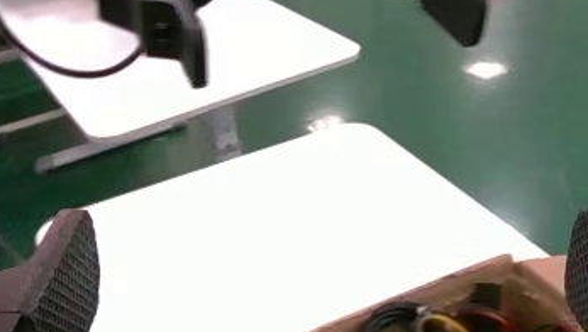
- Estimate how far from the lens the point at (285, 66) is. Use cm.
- 146.4 cm
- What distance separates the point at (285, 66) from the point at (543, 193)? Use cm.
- 102.0 cm
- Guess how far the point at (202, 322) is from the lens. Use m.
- 0.907 m
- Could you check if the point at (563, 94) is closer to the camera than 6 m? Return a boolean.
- True
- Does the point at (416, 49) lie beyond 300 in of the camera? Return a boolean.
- False
